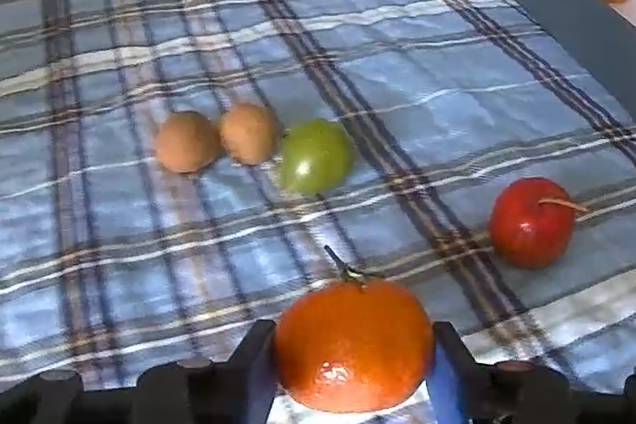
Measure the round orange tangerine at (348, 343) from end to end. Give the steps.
Real size ≈ 3.4 cm
Endpoints: (291, 305), (417, 389)
Size in pixels = √((417 − 291)² + (389 − 305)²) = 151 px
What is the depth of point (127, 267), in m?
0.203
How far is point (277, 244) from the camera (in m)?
0.214
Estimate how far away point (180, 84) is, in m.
0.288
